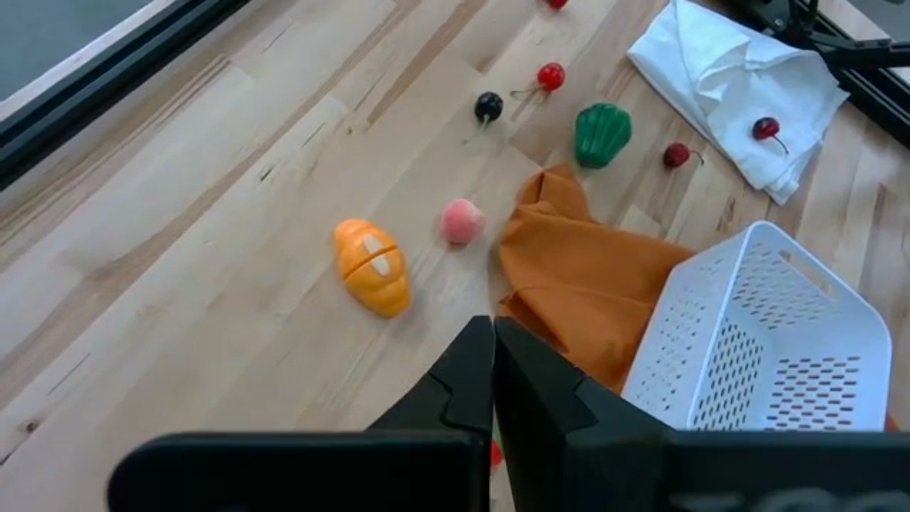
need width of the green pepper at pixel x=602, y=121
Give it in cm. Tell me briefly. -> My estimate is 4.6 centimeters.
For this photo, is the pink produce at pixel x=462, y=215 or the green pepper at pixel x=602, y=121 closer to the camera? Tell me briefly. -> The nearer one is the pink produce.
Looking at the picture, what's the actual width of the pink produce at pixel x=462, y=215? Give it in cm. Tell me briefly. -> Just about 3.3 centimeters.
